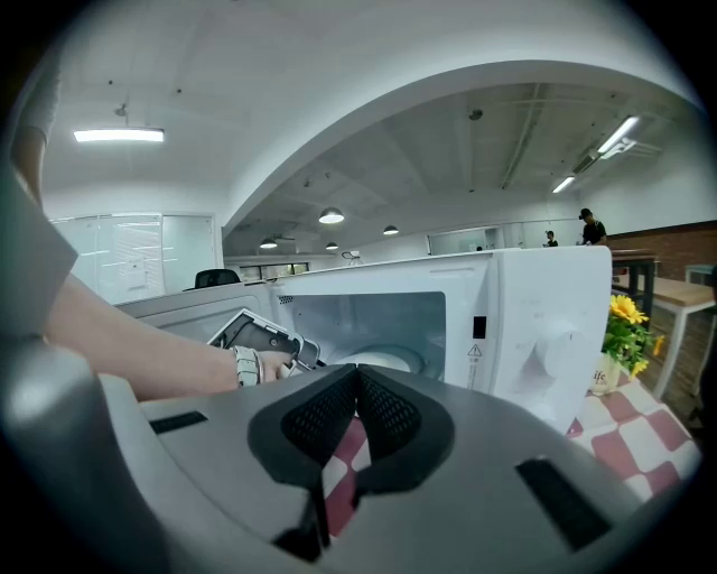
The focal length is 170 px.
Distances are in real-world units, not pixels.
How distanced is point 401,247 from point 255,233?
15.597ft

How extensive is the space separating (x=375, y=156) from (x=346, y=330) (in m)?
3.403

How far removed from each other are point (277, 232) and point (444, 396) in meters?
6.083

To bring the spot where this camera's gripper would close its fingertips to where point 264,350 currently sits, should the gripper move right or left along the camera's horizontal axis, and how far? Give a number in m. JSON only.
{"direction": "left", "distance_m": 0.107}

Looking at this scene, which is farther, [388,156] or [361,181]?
[361,181]

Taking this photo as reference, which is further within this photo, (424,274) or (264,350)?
(264,350)

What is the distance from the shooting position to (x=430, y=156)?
106.03 inches

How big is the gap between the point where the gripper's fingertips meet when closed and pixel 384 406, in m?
0.036

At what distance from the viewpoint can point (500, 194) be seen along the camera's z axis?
3534mm

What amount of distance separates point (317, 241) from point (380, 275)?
6298 mm

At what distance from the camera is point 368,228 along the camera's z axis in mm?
5609

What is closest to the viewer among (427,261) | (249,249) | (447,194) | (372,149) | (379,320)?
(427,261)

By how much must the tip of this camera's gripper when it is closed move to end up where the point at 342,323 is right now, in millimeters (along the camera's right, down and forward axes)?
(-46, 55, 381)

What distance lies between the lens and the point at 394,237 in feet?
17.641

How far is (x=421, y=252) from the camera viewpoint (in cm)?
514.6

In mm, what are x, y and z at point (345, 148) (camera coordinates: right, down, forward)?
(-251, -2355, 2424)

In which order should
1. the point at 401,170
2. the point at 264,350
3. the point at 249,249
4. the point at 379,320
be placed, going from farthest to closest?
the point at 249,249
the point at 401,170
the point at 379,320
the point at 264,350

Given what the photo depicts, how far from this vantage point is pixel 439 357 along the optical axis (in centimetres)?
33.1

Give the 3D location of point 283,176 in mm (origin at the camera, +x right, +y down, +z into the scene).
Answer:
(-853, -1230, 1611)

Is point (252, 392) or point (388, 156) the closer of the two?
point (252, 392)

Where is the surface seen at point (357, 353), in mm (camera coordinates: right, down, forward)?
(-6, 163, 395)

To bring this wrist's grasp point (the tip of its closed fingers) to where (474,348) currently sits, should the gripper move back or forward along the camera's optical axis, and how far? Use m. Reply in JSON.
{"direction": "forward", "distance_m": 0.038}

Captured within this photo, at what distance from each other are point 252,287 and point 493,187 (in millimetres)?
5758

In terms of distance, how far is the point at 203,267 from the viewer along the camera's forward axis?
242.8 centimetres

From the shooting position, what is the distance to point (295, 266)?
6.130 meters

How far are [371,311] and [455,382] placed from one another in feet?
1.135

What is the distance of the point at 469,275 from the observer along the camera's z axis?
0.139 metres
